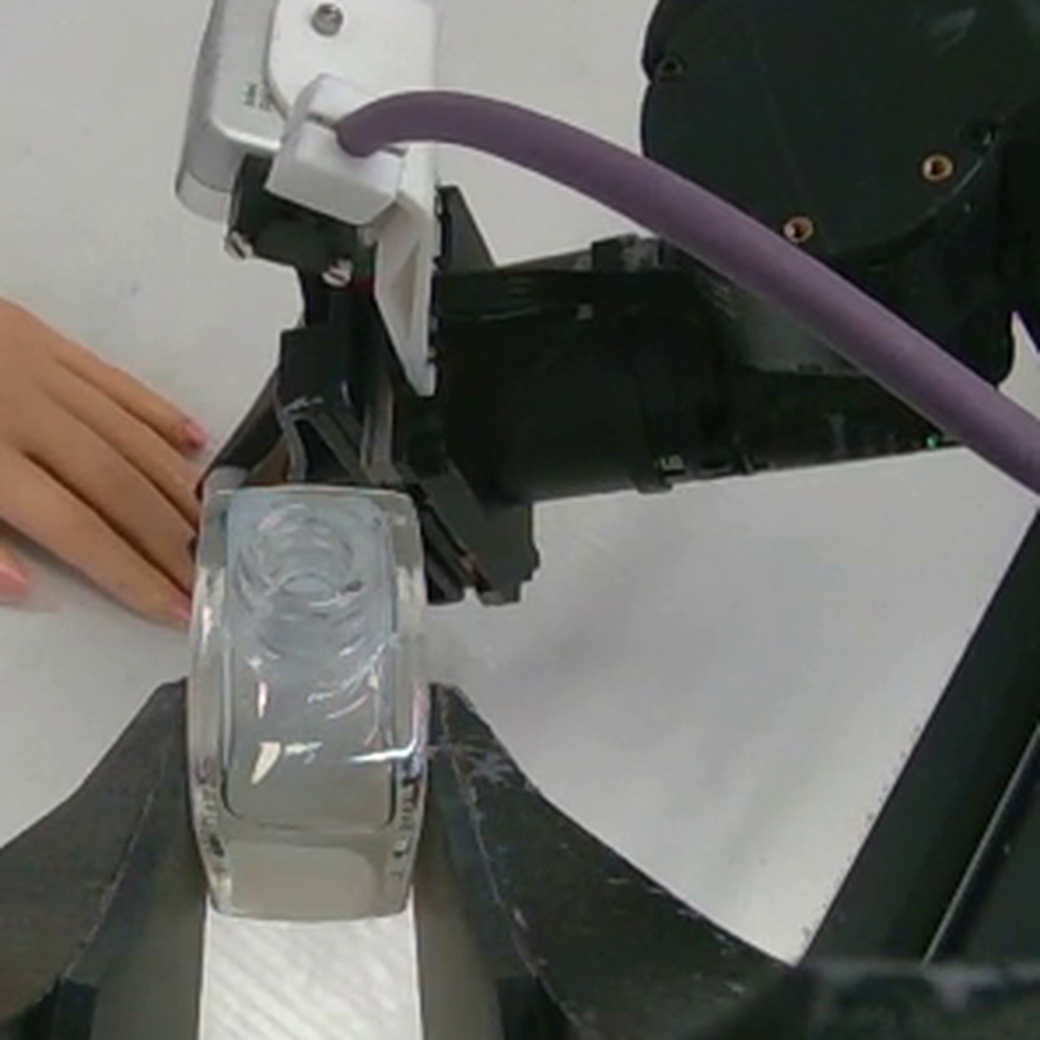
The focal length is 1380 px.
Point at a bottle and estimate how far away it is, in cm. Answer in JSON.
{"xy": [309, 702], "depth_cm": 12.1}
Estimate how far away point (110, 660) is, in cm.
41.7
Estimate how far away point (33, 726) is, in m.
0.405
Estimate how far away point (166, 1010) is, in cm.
9.9
